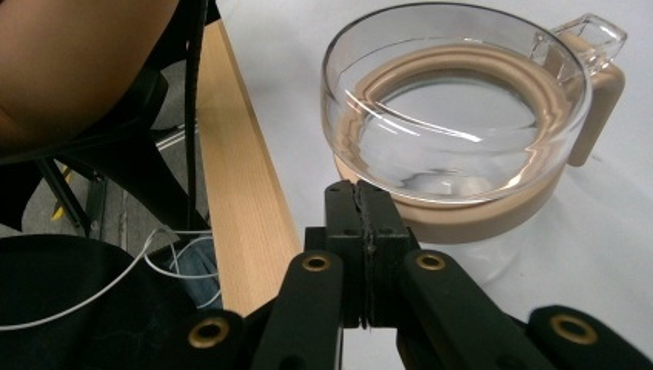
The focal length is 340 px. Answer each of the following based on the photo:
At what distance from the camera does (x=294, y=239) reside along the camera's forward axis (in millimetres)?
229

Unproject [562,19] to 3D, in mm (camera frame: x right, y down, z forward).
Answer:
(174, -122, 243)

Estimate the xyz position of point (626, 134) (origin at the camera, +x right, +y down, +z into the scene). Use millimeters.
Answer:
(170, -29, 188)

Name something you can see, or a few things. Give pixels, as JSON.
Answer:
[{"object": "tan collar", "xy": [476, 221]}]

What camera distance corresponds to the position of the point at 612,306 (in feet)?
0.495

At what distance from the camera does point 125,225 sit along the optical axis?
1.094 m

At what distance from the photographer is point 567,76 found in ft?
0.360

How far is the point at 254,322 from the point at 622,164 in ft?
0.703

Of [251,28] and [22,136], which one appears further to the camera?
[251,28]

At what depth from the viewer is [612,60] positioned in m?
0.210

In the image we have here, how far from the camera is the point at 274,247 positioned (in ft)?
0.767

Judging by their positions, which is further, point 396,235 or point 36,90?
point 36,90

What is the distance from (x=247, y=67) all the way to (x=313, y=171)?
0.497ft

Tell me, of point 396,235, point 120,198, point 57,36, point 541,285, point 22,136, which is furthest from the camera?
point 120,198

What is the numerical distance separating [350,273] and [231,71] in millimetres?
321

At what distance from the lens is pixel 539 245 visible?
17.2cm

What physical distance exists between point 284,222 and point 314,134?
0.071 metres

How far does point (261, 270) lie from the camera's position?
0.228 m
